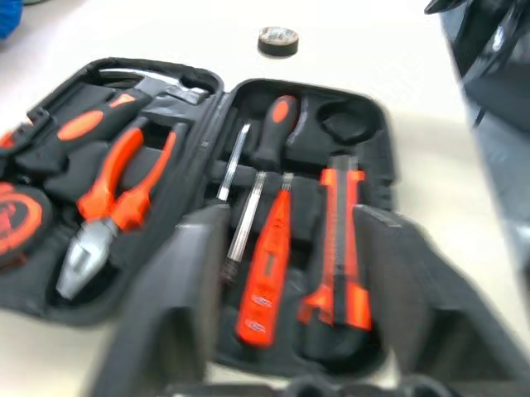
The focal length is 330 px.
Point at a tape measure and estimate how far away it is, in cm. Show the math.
Pixel: (278, 41)
Opposite edges: (258, 41), (297, 41)
Apparent span = 297 − 258 = 39 px
Real span ≈ 4.7 cm
Depth = focal length × real span ÷ apparent span = 330 × 4.7 ÷ 39 = 39.8 cm
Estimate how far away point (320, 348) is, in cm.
17.3
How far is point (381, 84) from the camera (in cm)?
36.0
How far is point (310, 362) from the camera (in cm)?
16.4
